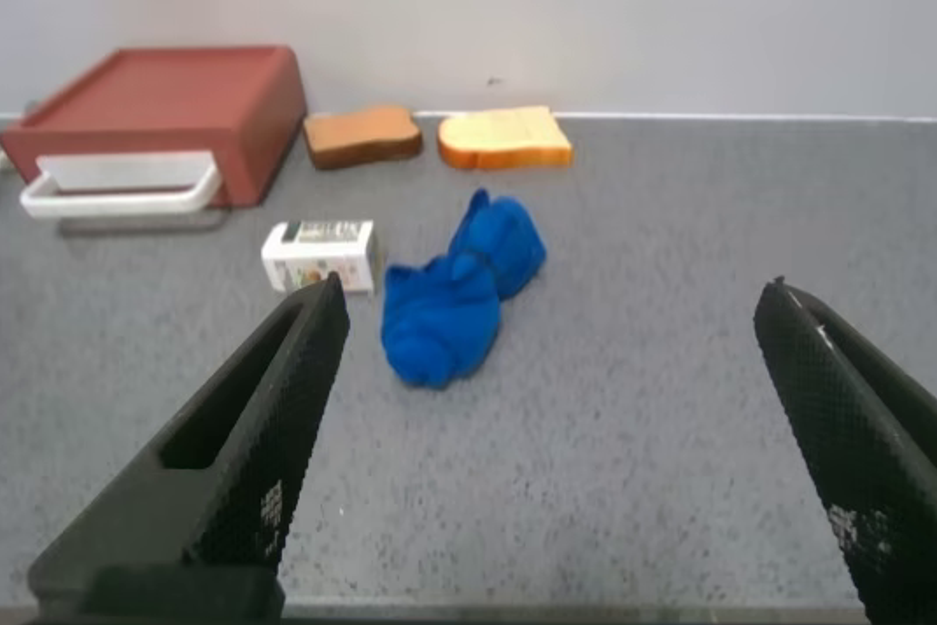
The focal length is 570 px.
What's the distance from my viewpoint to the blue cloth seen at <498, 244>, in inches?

15.8 inches

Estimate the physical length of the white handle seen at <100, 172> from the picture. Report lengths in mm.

157 millimeters

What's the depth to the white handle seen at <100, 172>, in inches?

19.3 inches

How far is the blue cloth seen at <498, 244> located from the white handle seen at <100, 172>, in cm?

36.6 centimeters

